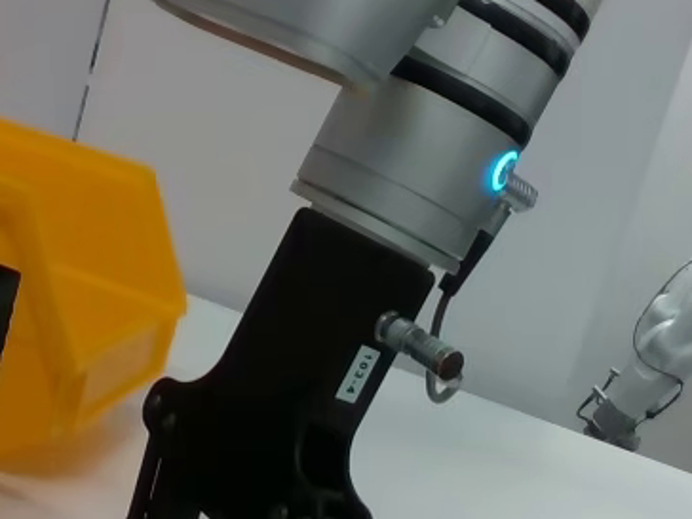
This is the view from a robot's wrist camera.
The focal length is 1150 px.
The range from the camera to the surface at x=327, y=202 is 32.7 centimeters.
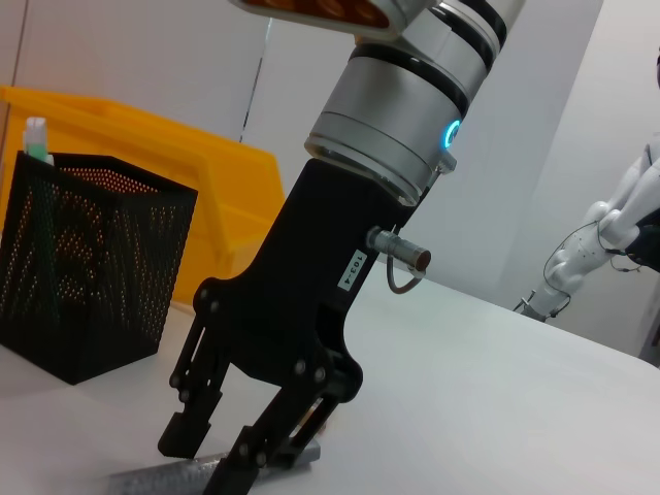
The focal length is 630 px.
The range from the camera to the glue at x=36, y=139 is 33.8 centimeters.
